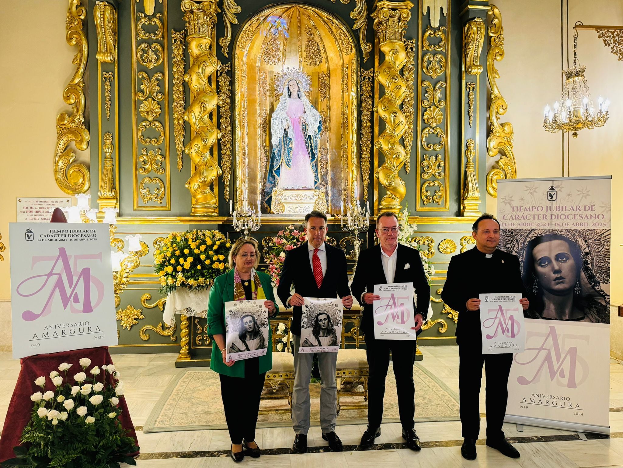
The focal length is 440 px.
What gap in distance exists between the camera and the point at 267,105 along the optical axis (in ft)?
21.8

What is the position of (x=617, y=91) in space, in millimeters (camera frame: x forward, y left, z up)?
(6039, -4152, 1930)

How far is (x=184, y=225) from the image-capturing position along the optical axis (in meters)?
5.96

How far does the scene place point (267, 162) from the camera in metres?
6.62

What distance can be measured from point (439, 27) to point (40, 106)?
18.4 ft

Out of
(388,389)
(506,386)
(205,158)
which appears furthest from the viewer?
(205,158)

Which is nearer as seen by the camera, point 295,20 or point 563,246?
point 563,246

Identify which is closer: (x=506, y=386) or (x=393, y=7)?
(x=506, y=386)

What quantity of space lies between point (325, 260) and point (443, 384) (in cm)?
233

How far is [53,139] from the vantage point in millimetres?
6098

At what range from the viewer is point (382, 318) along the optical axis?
315 cm

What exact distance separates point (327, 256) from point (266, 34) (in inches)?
177

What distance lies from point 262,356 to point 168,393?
1970 mm

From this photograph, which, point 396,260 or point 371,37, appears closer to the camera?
point 396,260

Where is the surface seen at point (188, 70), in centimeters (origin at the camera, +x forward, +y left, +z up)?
(589, 163, 216)

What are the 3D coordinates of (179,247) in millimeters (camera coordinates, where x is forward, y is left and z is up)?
(5336, 1582, -166)

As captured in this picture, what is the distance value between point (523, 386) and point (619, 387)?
169 centimetres

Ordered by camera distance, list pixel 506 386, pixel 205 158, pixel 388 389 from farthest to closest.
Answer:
1. pixel 205 158
2. pixel 388 389
3. pixel 506 386

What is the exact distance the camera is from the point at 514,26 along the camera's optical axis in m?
6.55

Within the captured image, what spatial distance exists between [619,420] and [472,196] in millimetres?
3222

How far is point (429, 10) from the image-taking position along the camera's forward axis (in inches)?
245

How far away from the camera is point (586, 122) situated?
5.48 metres

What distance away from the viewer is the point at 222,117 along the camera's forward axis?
610cm
